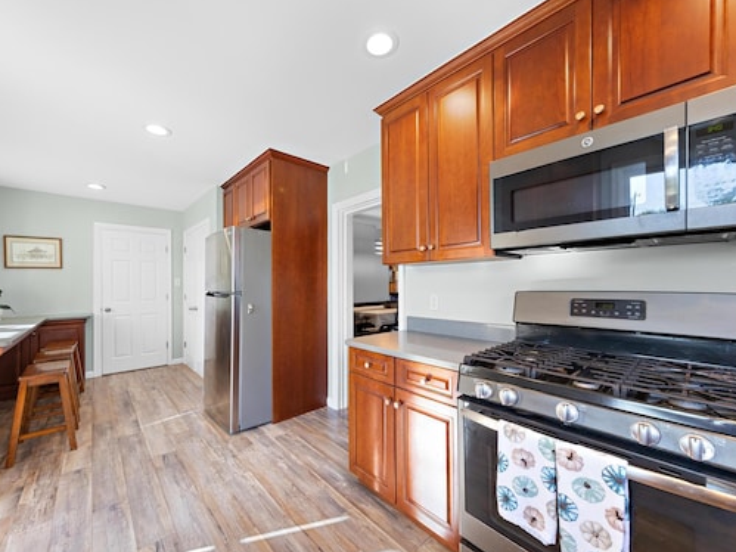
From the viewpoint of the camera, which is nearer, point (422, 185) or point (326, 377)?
point (422, 185)

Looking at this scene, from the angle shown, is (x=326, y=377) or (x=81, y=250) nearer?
(x=326, y=377)

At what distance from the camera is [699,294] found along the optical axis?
52.7 inches

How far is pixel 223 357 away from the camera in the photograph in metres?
2.87

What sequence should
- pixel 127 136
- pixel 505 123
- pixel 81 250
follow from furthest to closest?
pixel 81 250 → pixel 127 136 → pixel 505 123

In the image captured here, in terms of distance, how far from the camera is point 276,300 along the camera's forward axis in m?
3.01

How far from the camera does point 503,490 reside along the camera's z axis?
1186 millimetres

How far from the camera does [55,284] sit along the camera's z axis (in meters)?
4.17

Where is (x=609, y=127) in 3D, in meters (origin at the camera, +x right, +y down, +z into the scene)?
(0.87, -0.54, 1.28)

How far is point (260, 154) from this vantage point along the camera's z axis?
120 inches

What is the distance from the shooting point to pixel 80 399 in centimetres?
351

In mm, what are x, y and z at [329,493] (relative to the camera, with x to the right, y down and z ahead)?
(-238, 1306, 1992)

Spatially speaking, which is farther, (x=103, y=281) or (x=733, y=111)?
(x=103, y=281)

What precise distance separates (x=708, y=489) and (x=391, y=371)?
1.16m

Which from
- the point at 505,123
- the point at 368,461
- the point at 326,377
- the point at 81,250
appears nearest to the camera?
the point at 505,123

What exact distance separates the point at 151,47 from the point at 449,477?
2497mm

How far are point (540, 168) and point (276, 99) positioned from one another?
1631mm

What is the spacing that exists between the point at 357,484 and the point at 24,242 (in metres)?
4.88

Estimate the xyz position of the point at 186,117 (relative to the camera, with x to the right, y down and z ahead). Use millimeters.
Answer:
(-1293, -1120, 2349)

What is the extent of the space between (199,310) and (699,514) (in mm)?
4946

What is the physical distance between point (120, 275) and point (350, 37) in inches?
183

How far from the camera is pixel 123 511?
1786 millimetres

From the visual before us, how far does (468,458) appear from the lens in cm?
135
